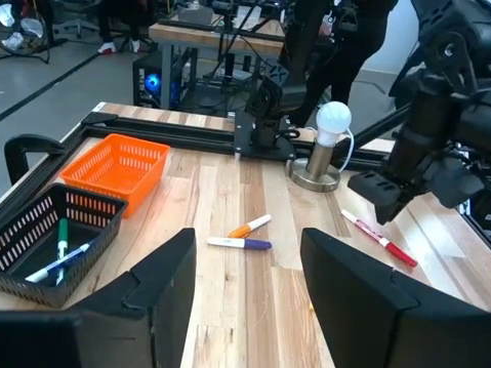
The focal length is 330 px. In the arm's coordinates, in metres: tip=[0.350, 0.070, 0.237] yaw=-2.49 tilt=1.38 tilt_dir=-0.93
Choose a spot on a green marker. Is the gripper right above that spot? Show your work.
Green marker: at (63, 245)
Spot straight below the gripper: below the picture
Gap right in the picture ≈ -0.199 m
Gap up in the picture ≈ 0.231 m
Picture right, in the arm's axes = (cos(yaw), sin(yaw)) = (cos(-2.49), sin(-2.49)) = (-0.795, -0.606)
Picture up, in the arm's axes = (-sin(yaw), cos(yaw)) = (0.606, -0.795)
Move = gap right * picture right + gap up * picture up = -0.199 * (-0.795, -0.606) + 0.231 * (0.606, -0.795) = (0.298, -0.063) m
Target = tip + move = (0.350, 0.070) + (0.298, -0.063) = (0.648, 0.007) m
Distance to move = sqrt(0.298^2 + (-0.063)^2) = 0.305 m
Lined up (within 0.02 m)? 0.305 >= 0.02, so no
